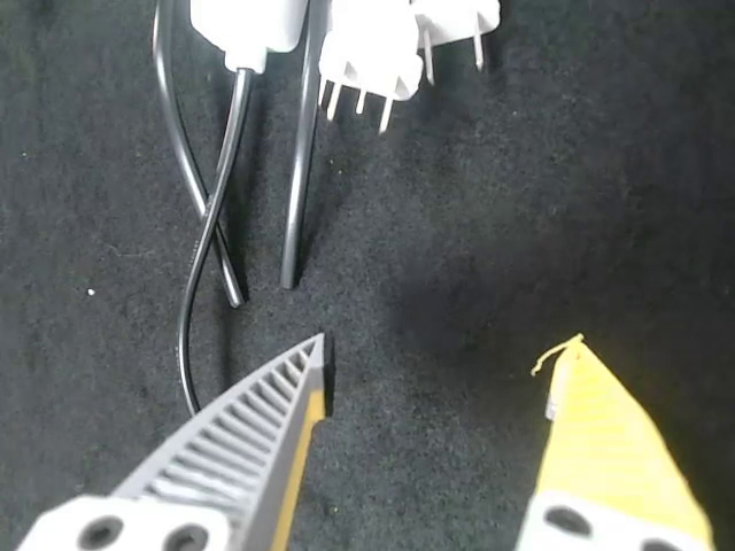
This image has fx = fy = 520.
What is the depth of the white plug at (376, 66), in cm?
12.6
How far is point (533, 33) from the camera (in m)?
0.14
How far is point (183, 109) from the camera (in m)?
0.17
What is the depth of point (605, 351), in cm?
13.2
